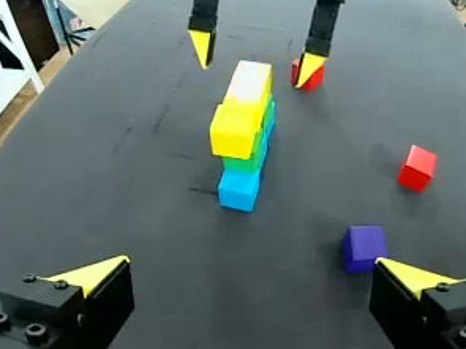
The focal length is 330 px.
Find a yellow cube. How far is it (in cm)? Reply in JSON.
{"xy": [233, 133], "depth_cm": 24.9}
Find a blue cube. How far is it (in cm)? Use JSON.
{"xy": [240, 185], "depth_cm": 28.5}
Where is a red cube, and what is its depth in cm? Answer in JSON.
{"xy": [416, 174], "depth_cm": 29.8}
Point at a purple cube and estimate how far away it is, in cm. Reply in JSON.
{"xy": [364, 245], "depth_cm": 24.7}
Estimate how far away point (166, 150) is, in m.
0.353
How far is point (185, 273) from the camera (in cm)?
26.4
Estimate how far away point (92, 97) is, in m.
0.414
